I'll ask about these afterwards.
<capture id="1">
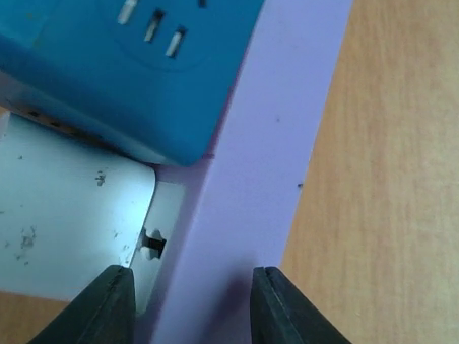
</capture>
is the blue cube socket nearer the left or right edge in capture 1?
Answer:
Left.
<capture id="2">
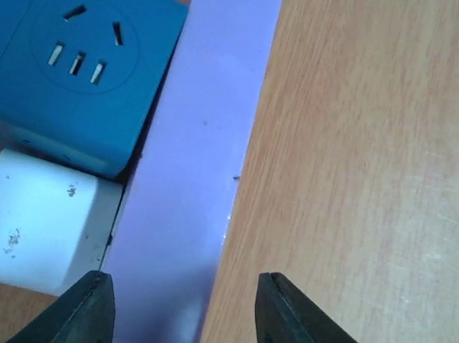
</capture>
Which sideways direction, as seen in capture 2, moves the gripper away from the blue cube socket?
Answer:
Right.
